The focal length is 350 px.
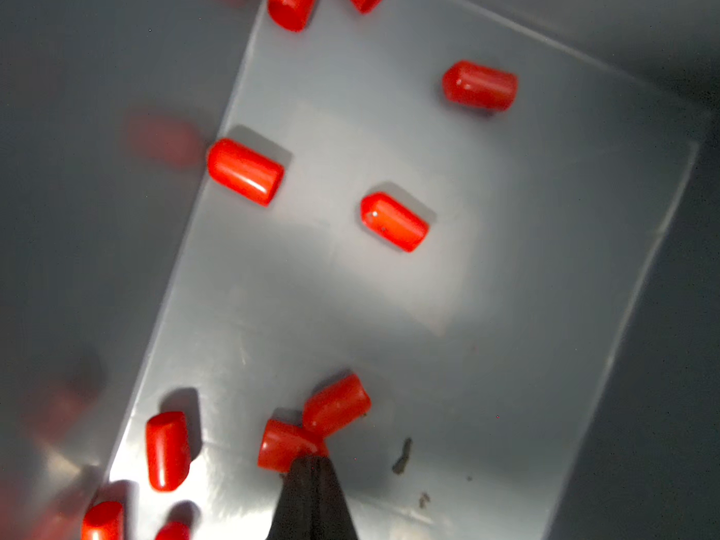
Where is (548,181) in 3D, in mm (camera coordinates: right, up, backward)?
(51, 23, -105)

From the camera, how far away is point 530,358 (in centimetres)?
10.6

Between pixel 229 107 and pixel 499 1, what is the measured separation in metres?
0.08

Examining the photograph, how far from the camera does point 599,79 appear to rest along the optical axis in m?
0.11

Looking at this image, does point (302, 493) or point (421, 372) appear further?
point (421, 372)

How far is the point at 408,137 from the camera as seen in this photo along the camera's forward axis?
3.88 inches

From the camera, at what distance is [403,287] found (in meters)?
0.10

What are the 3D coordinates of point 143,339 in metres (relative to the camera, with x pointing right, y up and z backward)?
(-0.058, -0.017, -0.086)

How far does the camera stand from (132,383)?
0.09m

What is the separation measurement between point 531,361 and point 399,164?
2.55 inches

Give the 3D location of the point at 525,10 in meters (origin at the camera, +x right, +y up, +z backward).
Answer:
(0.043, 0.065, -0.101)

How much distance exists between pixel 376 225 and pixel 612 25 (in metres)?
0.08

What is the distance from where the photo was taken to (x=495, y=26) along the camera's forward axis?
102 millimetres

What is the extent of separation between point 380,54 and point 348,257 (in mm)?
52

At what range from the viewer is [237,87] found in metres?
0.09

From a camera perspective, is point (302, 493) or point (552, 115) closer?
point (302, 493)

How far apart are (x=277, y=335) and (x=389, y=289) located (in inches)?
1.31

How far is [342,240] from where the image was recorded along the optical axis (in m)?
0.10

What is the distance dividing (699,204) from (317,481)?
0.12 metres

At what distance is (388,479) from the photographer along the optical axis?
0.10 m
